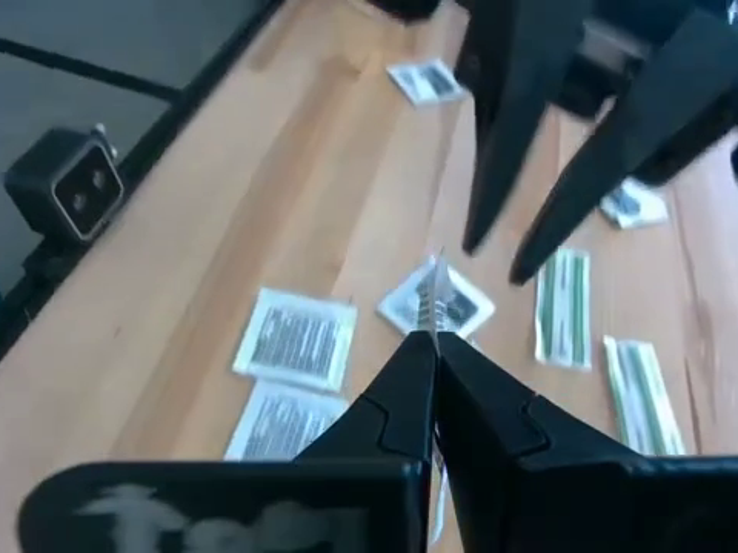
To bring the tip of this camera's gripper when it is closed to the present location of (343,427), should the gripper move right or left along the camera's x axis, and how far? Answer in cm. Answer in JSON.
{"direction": "left", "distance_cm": 2.0}

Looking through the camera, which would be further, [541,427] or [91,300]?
[91,300]

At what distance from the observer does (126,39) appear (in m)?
1.735

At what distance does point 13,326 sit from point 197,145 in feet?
0.525

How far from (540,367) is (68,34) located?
6.560 ft

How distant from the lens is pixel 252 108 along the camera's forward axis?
383 millimetres

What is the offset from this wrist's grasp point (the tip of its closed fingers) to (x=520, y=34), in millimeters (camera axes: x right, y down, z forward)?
(22, -79, 16)

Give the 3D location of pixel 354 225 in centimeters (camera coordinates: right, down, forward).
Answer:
(-0.9, -3.4, 32.9)

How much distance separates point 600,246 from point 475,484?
311 mm

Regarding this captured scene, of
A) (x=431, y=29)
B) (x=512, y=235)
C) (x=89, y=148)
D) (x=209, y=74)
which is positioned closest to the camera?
(x=89, y=148)

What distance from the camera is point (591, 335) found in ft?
0.988

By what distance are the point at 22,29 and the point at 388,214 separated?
1.937m

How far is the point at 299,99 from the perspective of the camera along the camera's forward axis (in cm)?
39.6

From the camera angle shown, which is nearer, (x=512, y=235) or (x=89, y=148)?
(x=89, y=148)

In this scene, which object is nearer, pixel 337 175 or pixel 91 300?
pixel 91 300

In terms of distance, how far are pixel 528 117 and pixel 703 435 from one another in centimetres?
24.7

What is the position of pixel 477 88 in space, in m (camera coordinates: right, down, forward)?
(0.035, -0.061, 0.161)

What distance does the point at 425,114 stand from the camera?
0.405m

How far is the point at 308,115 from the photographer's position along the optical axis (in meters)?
0.386

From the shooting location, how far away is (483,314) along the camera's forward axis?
30.0cm

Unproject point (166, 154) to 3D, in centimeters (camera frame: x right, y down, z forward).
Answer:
(-13.6, -8.3, 34.5)

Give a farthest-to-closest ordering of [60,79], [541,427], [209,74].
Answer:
[60,79]
[209,74]
[541,427]

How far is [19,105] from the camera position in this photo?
58.97 inches

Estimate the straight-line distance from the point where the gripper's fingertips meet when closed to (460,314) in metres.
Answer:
0.193

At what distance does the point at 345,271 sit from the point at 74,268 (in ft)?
0.495

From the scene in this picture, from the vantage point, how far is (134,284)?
0.285 meters

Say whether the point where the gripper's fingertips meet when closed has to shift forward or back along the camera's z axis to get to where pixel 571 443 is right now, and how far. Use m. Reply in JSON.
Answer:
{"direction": "back", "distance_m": 0.048}
